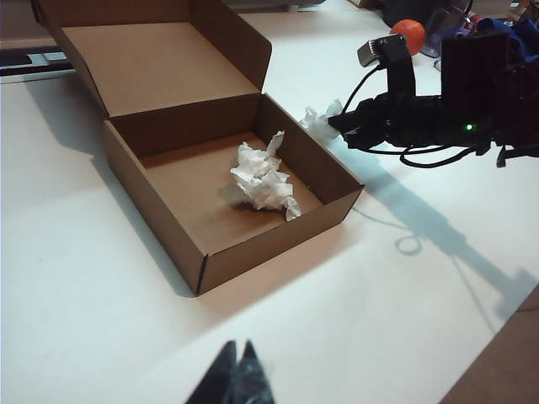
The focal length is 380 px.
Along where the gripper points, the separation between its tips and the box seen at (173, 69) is 42 cm.
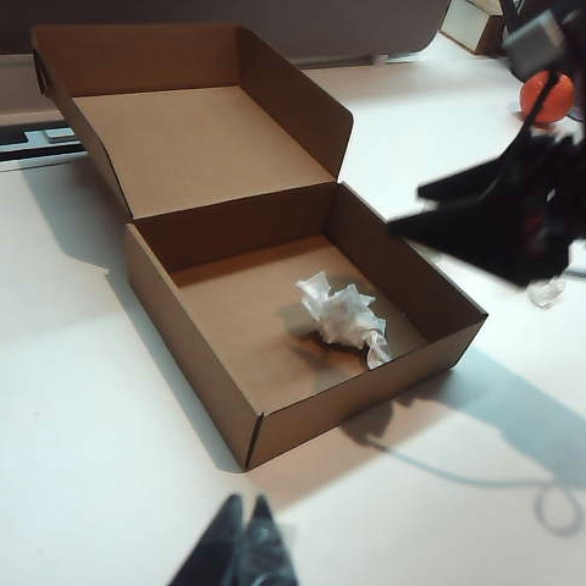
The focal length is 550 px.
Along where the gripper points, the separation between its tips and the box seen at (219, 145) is 44 cm.
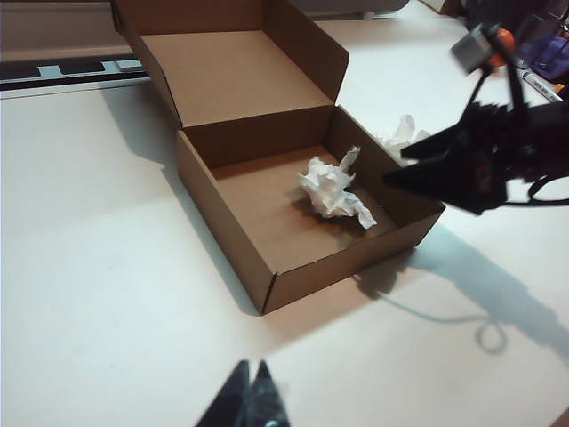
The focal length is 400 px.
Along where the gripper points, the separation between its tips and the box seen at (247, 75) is 44 cm.
